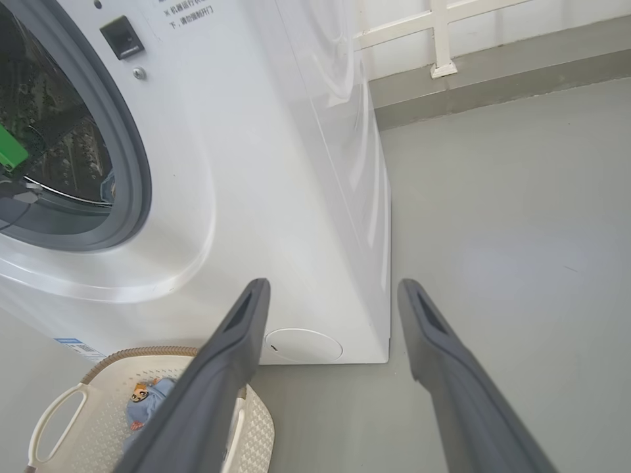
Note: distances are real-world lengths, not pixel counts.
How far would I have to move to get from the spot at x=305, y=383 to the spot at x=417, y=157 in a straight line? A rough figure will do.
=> Somewhere around 57 centimetres.
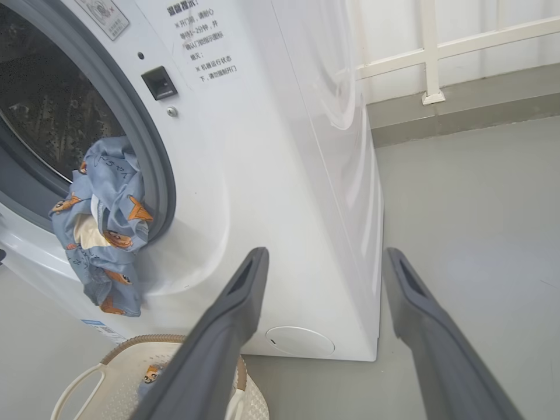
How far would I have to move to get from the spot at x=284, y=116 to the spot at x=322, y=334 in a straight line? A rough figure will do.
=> Somewhere around 29 centimetres.
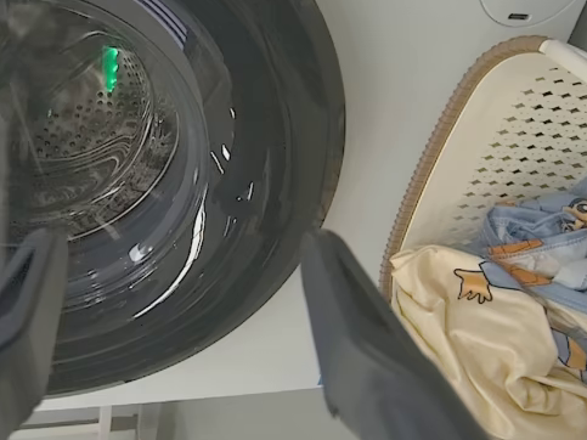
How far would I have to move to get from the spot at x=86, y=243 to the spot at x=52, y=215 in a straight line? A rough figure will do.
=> Somewhere around 4 centimetres.
